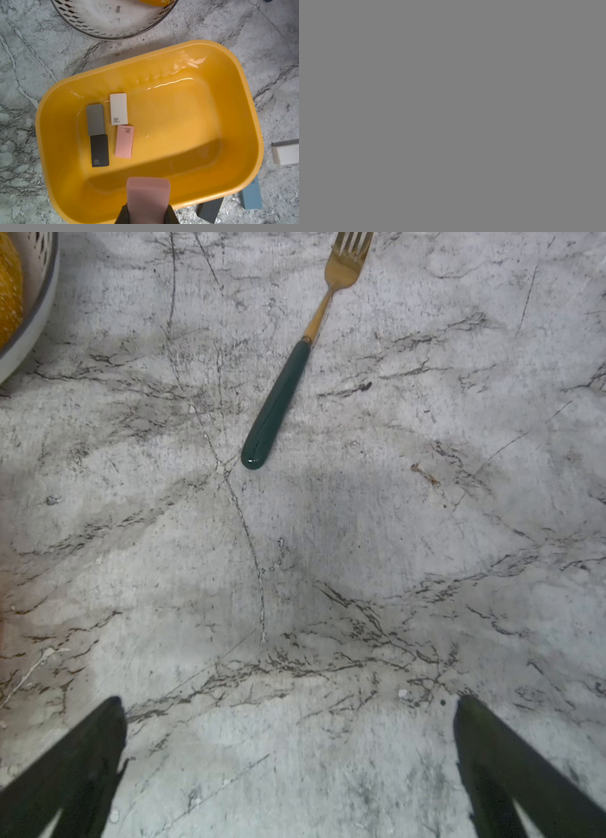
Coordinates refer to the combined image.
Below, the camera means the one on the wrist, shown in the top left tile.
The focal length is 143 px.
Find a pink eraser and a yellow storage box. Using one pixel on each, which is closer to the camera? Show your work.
Pink eraser: pixel (147, 200), depth ≈ 8.0 cm
Yellow storage box: pixel (250, 106), depth ≈ 15.1 cm
Compare the depths: 8.0 < 15.1
Closer to the camera: pink eraser
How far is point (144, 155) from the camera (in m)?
0.216
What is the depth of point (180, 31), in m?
0.221
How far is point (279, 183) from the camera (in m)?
0.207
